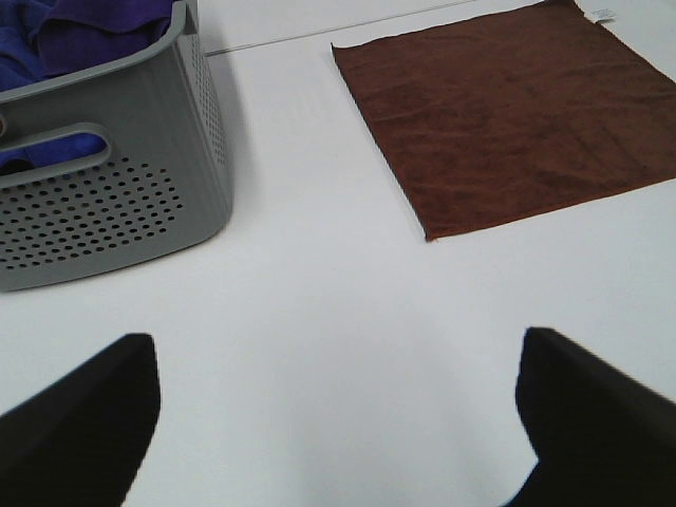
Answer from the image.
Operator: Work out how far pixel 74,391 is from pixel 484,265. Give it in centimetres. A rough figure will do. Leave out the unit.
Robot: 39
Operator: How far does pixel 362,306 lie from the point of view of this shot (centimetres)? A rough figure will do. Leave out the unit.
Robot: 43
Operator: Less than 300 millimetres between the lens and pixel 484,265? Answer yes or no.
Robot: No
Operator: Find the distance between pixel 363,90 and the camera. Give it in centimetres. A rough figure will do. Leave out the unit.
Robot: 62
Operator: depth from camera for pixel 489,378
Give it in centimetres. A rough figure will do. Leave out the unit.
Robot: 38
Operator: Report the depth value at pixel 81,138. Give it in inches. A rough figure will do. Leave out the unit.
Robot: 14
